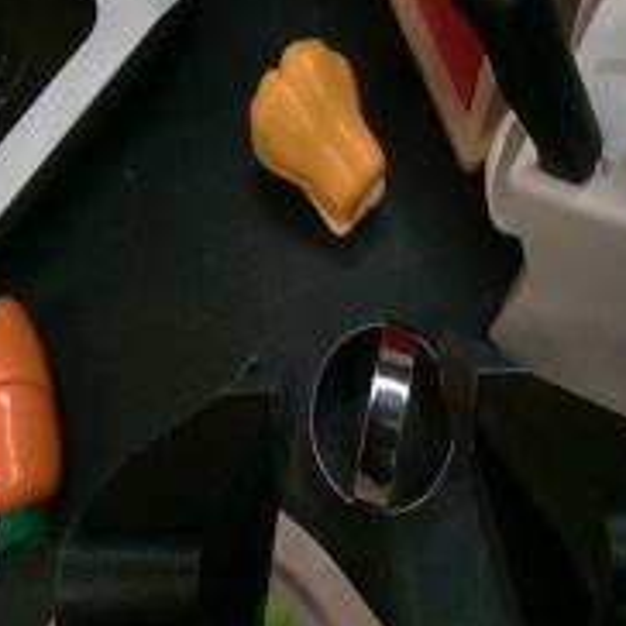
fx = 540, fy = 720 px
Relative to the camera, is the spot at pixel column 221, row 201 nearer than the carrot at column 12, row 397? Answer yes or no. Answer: no
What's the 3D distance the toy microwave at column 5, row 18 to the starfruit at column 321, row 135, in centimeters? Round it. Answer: About 15 centimeters apart.
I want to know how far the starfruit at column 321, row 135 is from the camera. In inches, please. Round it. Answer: The starfruit at column 321, row 135 sits about 9 inches away.
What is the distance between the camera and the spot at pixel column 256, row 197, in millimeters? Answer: Approximately 254 millimeters.
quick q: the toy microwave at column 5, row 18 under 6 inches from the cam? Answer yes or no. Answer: no
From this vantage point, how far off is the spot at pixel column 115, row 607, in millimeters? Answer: The spot at pixel column 115, row 607 sits about 72 millimeters away.
